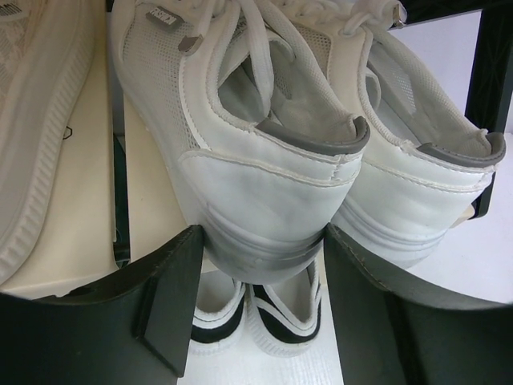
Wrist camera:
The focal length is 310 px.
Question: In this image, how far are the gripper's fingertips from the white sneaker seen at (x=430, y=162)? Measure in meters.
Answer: 0.078 meters

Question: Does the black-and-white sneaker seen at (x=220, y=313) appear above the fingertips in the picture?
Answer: no

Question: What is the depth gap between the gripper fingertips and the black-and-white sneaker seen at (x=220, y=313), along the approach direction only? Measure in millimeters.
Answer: 10 millimeters

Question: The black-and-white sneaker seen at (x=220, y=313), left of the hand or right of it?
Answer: left

